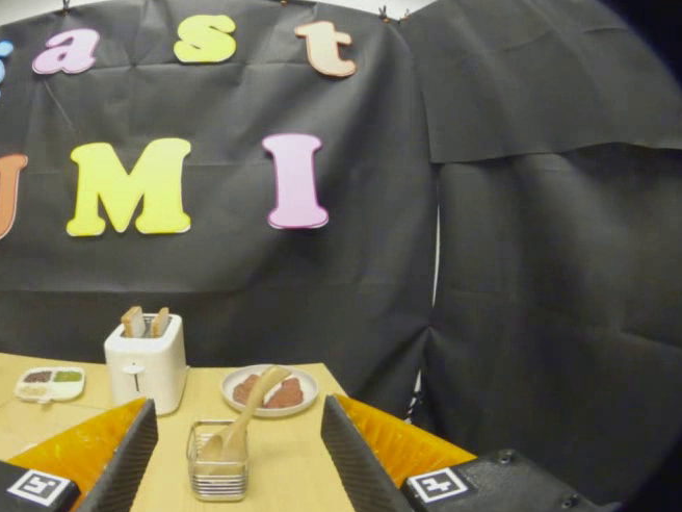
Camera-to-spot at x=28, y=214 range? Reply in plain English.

I'd say 60.0 cm.

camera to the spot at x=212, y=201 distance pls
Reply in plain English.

Its depth is about 81.3 cm.

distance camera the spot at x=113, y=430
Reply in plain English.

Around 8.7 cm.

